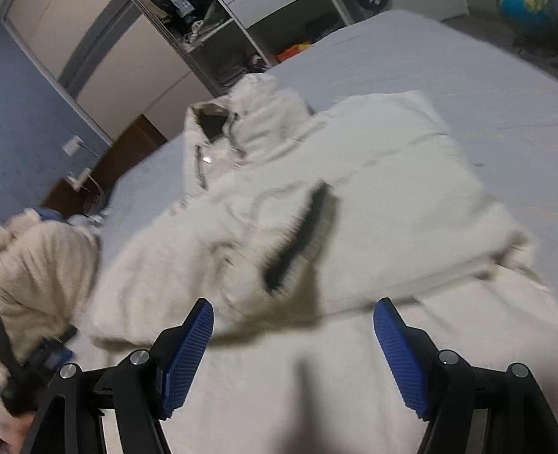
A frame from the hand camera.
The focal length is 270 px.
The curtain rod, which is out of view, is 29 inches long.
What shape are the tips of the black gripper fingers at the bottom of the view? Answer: Tapered, narrowing towards the top
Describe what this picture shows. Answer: A cream garment with one sleeve folded across its front lies on a pale, sheet-like surface, with dark gripper fingers in the foreground and shelves with assorted items behind.
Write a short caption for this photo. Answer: A cream jacket lies spread out on a bed in front of a gripper's black fingers.
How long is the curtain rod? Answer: 29 inches
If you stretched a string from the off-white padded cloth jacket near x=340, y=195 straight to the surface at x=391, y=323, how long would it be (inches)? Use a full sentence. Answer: The off-white padded cloth jacket near x=340, y=195 and the surface at x=391, y=323 sit about 5.3 inches from each other.
